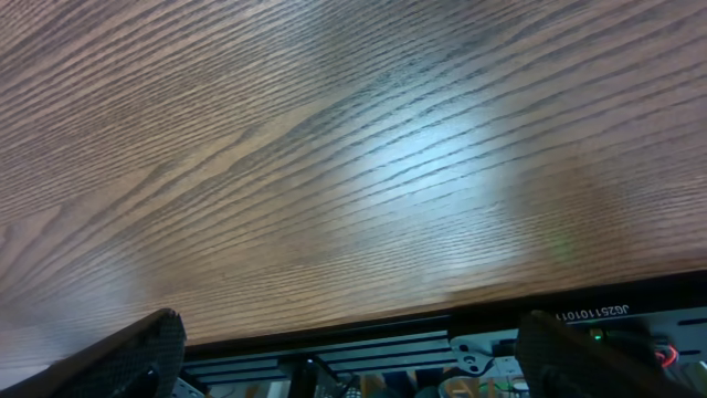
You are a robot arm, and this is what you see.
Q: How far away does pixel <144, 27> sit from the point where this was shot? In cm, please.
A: 17.8 cm
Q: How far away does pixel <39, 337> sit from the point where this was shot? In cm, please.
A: 43.4 cm
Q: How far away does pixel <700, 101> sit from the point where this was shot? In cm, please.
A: 17.0 cm
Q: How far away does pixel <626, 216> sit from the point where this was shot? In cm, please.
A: 21.7 cm
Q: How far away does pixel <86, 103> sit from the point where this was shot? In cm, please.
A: 21.1 cm
